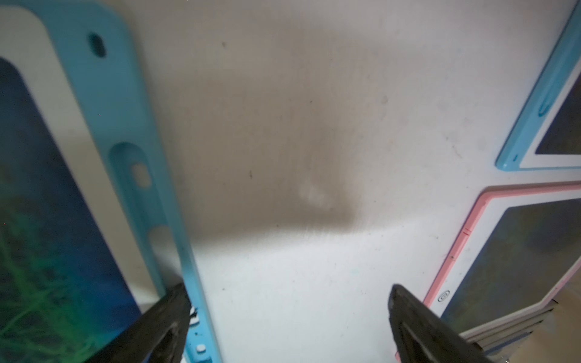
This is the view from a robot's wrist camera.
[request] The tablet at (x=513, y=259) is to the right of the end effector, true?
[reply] Yes
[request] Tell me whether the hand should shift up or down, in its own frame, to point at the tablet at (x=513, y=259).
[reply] Down
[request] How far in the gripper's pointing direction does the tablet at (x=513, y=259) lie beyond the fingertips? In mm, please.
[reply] 79 mm
